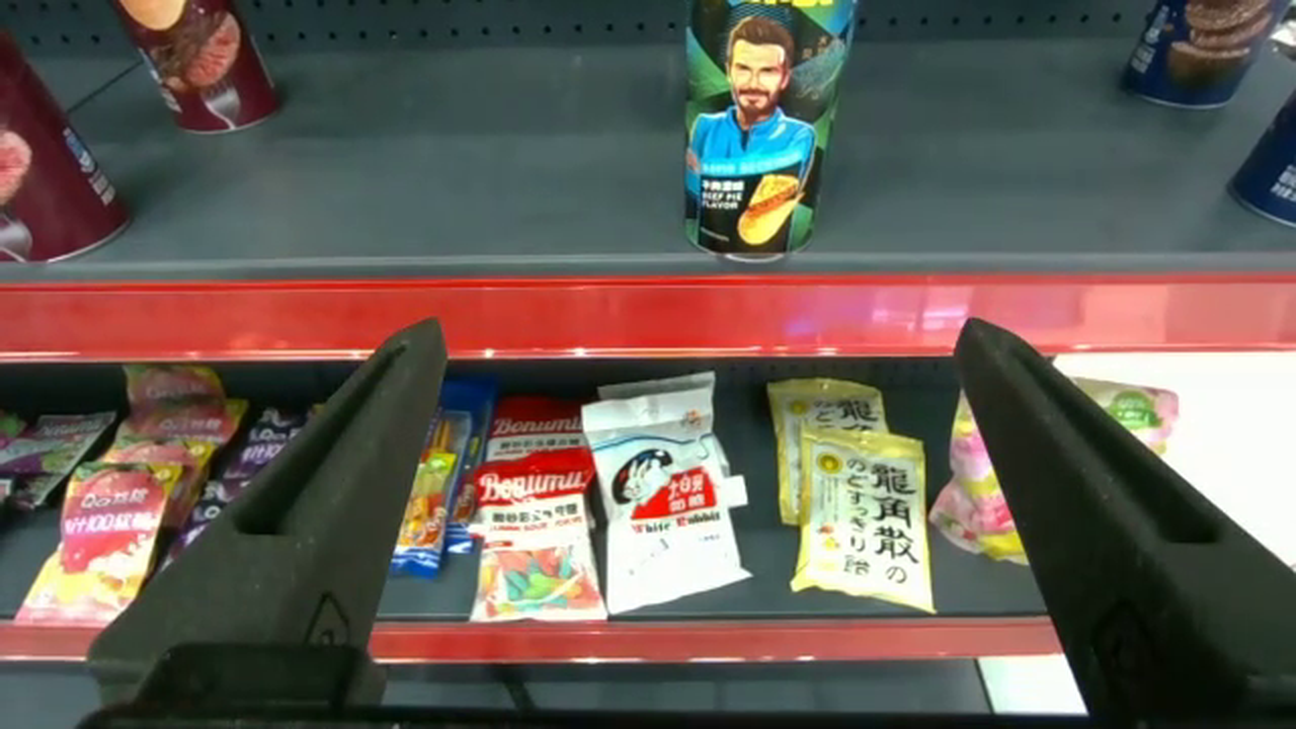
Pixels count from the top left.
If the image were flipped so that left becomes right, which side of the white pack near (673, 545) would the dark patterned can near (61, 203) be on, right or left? right
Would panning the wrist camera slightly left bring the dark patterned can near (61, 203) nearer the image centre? yes
